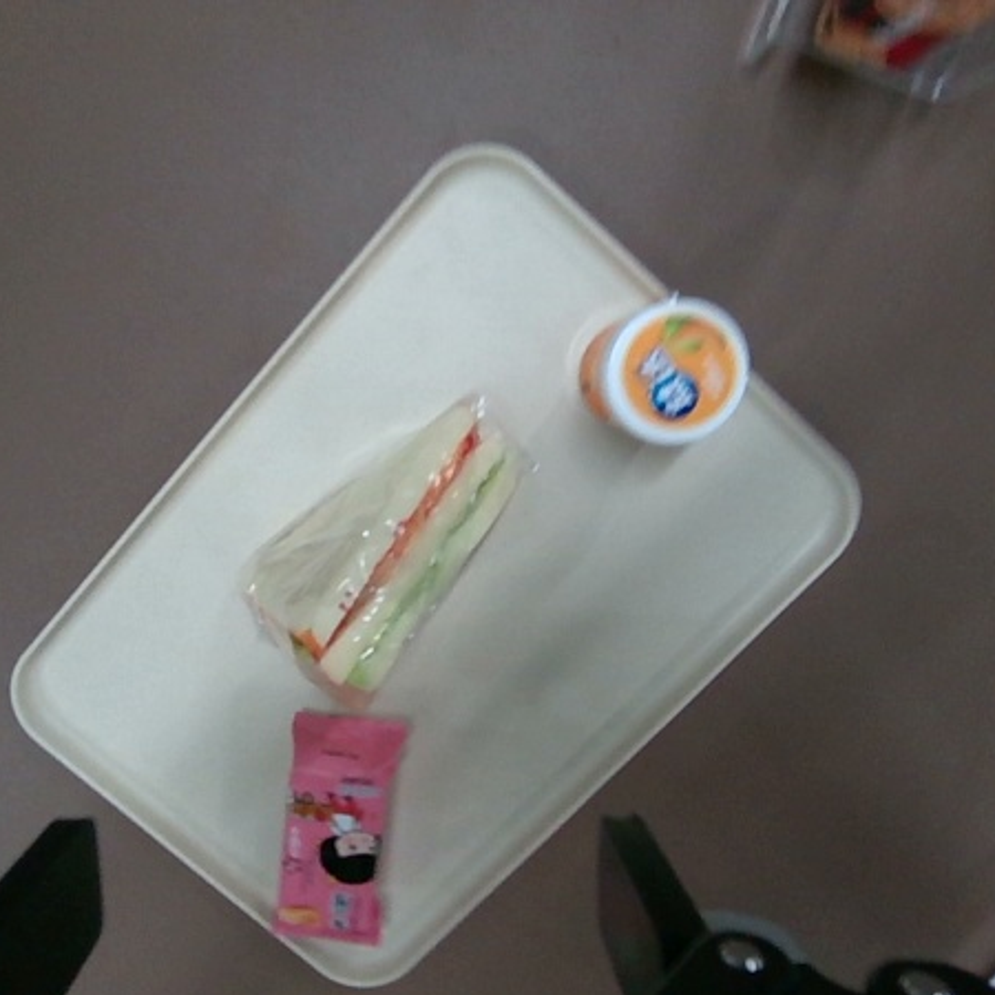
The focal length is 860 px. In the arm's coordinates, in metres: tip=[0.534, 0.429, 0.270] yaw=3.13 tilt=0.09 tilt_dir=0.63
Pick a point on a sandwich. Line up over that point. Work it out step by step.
Sandwich: pixel (388, 549)
Spot straight below the gripper: (428, 551)
Error right in the image ~ -0.019 m
Error up in the image ~ 0.001 m
Image right, in the arm's axes = (cos(yaw), sin(yaw)) = (cos(3.13), sin(3.13)) = (-1.000, 0.012)
Image up, in the arm's axes = (-sin(yaw), cos(yaw)) = (-0.012, -1.000)
Move = error right * image right + error up * image up = -0.019 * (-1.000, 0.012) + 0.001 * (-0.012, -1.000) = (0.019, -0.001) m
New position = tip + move = (0.534, 0.429) + (0.019, -0.001) = (0.553, 0.428) m
Distance to move = sqrt(0.019**2 + (-0.001)**2) = 0.019 m
Lined up already (within 0.02 m)? 0.019 < 0.02, so yes
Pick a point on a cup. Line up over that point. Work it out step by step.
Cup: pixel (664, 372)
Spot straight below the gripper: (428, 551)
Error right in the image ~ 0.095 m
Error up in the image ~ 0.079 m
Image right, in the arm's axes = (cos(yaw), sin(yaw)) = (cos(3.13), sin(3.13)) = (-1.000, 0.012)
Image up, in the arm's axes = (-sin(yaw), cos(yaw)) = (-0.012, -1.000)
Move = error right * image right + error up * image up = 0.095 * (-1.000, 0.012) + 0.079 * (-0.012, -1.000) = (-0.096, -0.078) m
New position = tip + move = (0.534, 0.429) + (-0.096, -0.078) = (0.438, 0.351) m
Distance to move = sqrt((-0.096)**2 + (-0.078)**2) = 0.124 m
Lined up already (within 0.02 m)? 0.124 >= 0.02, so no
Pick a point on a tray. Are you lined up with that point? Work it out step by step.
Tray: pixel (135, 664)
Spot straight below the gripper: (428, 551)
Error right in the image ~ -0.155 m
Error up in the image ~ -0.066 m
Image right, in the arm's axes = (cos(yaw), sin(yaw)) = (cos(3.13), sin(3.13)) = (-1.000, 0.012)
Image up, in the arm's axes = (-sin(yaw), cos(yaw)) = (-0.012, -1.000)
Move = error right * image right + error up * image up = -0.155 * (-1.000, 0.012) + (-0.066) * (-0.012, -1.000) = (0.156, 0.064) m
New position = tip + move = (0.534, 0.429) + (0.156, 0.064) = (0.690, 0.493) m
Distance to move = sqrt(0.156**2 + 0.064**2) = 0.169 m
Lined up (within 0.02 m)? 0.169 >= 0.02, so no
